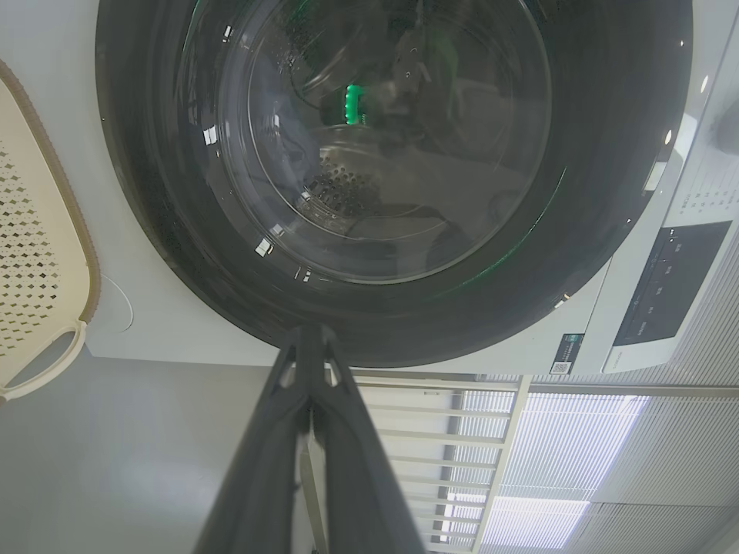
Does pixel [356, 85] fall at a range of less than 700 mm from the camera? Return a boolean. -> True
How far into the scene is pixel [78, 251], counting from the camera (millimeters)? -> It's roughly 370 mm from the lens.
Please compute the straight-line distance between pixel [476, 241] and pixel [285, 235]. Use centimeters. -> My estimate is 18.8 cm.
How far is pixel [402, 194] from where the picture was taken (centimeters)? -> Looks like 37.4 cm.
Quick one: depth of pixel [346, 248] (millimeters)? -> The depth is 400 mm.
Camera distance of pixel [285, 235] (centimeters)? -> That's 38.5 cm.
